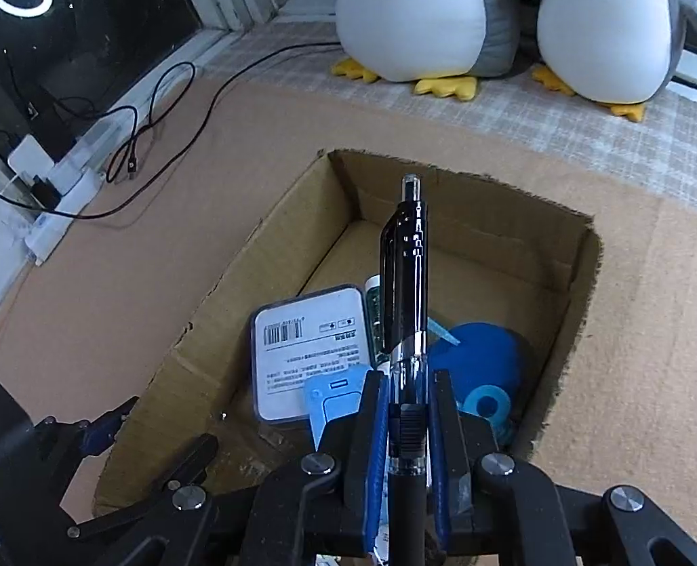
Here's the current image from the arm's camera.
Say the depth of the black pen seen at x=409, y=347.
0.117 m
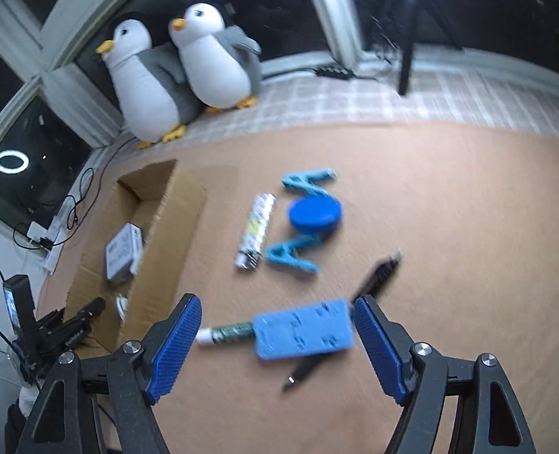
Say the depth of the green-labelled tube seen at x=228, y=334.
0.200 m
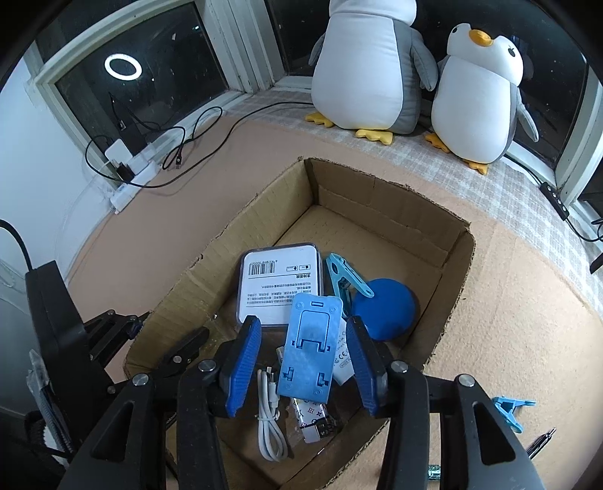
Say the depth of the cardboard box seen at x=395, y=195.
0.173 m
